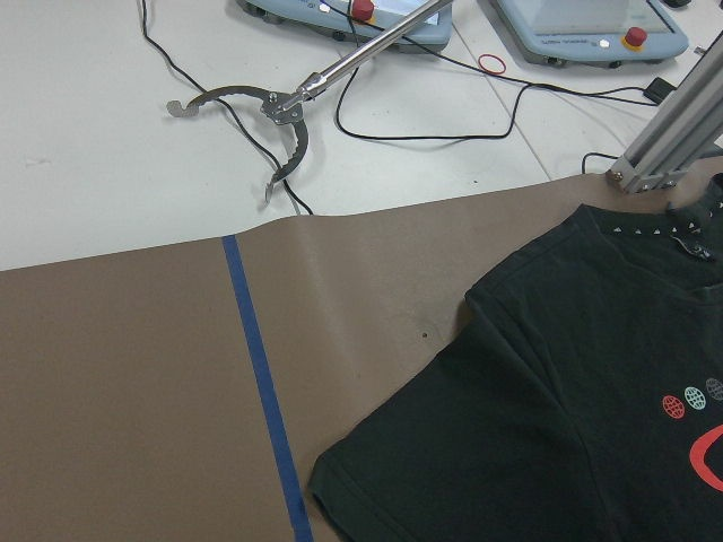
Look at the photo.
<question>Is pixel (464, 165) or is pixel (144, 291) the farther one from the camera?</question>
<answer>pixel (464, 165)</answer>
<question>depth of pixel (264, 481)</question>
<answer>~0.317 m</answer>
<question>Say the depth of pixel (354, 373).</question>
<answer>~0.363 m</answer>
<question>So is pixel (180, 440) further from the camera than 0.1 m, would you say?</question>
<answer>yes</answer>
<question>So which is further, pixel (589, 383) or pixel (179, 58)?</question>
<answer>pixel (179, 58)</answer>
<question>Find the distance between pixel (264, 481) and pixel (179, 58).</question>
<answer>~0.543 m</answer>
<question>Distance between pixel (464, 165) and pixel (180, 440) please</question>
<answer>~0.461 m</answer>
